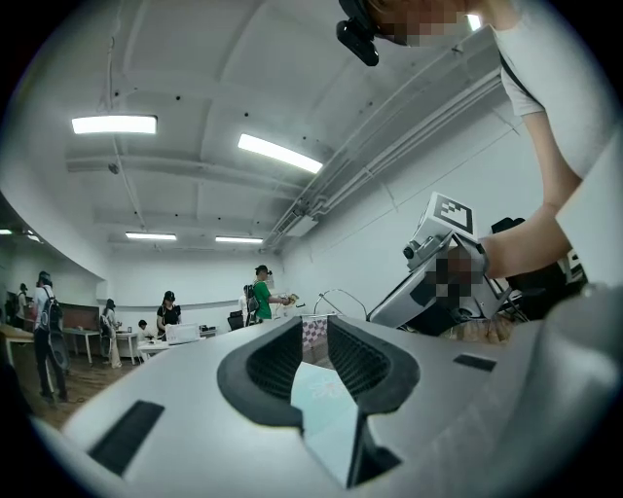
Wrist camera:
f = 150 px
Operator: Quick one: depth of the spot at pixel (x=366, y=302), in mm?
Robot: 2856 millimetres
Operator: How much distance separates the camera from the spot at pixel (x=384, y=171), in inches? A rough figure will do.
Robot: 104 inches
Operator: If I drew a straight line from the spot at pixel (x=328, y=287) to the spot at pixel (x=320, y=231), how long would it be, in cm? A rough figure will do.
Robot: 151 centimetres
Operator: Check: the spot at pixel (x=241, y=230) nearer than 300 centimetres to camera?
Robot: nope
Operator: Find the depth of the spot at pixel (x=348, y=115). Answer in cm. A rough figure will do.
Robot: 210 centimetres
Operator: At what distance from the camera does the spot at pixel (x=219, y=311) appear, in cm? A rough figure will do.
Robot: 348 centimetres
